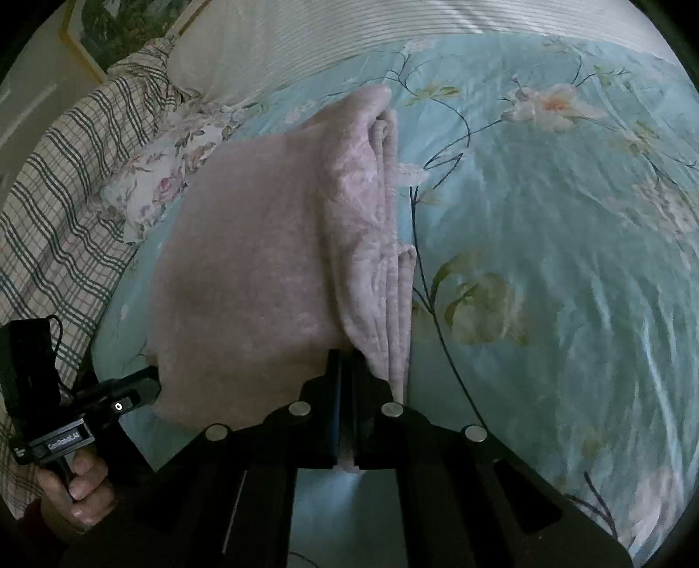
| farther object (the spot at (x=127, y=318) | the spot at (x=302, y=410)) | the spot at (x=127, y=318) |
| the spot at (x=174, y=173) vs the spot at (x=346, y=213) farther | the spot at (x=174, y=173) |
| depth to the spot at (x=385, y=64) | 31.0 cm |
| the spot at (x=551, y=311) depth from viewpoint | 8.8 cm |
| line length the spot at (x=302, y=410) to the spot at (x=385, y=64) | 45.8 cm |
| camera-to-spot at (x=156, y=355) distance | 15.5 cm |
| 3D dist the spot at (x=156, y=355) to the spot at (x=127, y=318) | 24.6 cm |
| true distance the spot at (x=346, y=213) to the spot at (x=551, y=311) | 10.4 cm |
